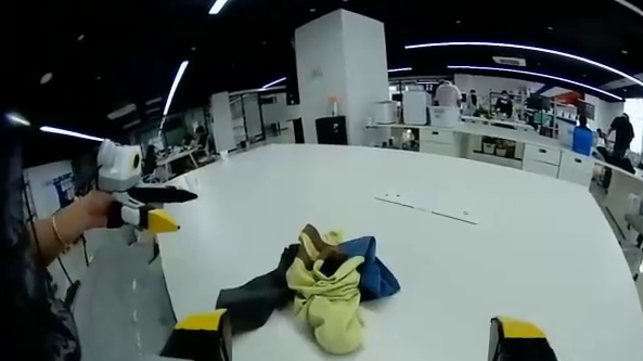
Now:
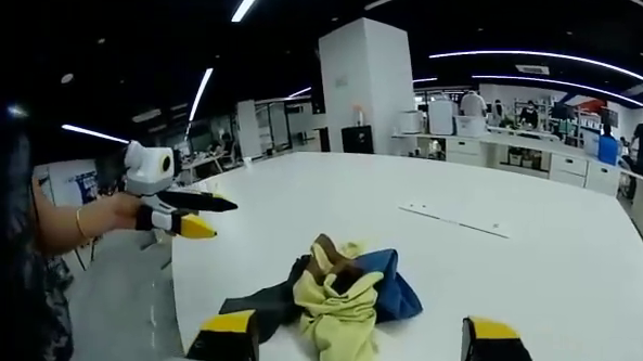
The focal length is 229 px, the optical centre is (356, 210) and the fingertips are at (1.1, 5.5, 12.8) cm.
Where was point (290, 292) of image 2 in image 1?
[282, 278]
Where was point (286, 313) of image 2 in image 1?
[280, 298]
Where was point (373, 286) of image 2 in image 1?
[356, 269]
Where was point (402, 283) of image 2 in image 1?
[381, 266]
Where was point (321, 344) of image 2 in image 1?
[314, 321]
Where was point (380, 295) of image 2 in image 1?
[362, 276]
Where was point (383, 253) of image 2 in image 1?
[362, 240]
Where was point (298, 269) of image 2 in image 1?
[288, 257]
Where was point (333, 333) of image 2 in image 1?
[325, 311]
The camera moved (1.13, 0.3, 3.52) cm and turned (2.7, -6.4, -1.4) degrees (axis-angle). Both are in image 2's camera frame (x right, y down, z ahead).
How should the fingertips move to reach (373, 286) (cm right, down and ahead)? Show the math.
Same point in image 1: (356, 269)
Lens distortion: small
With the camera's turn undone = (356, 269) rotated by (-2.7, 6.4, 1.4) degrees = (380, 281)
Parallax in x = 380 - 373 = 7 px, too small to triangulate
Depth: about 28.1 cm
Right of the camera: about 2.2 cm
Down from the camera: about 9.7 cm
From the fingertips = (right, down, depth) - fingertips = (2.2, 9.7, 28.1) - (1.1, 5.5, 12.8) = (1.1, 4.2, 15.3) cm
Between the fingers? no
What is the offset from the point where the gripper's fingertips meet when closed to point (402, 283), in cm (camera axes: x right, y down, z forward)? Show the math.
Same point in image 1: (381, 266)
Lens distortion: small
With the camera's turn undone = (381, 266) rotated by (-2.7, 6.4, 1.4) degrees = (406, 280)
Parallax in x = 406 - 402 = 4 px, too small to triangulate
Depth: about 30.9 cm
Right of the camera: about 6.6 cm
Down from the camera: about 10.3 cm
From the fingertips = (right, down, depth) - fingertips = (6.6, 10.3, 30.9) - (1.1, 5.5, 12.8) = (5.5, 4.8, 18.1) cm
Between the fingers? no
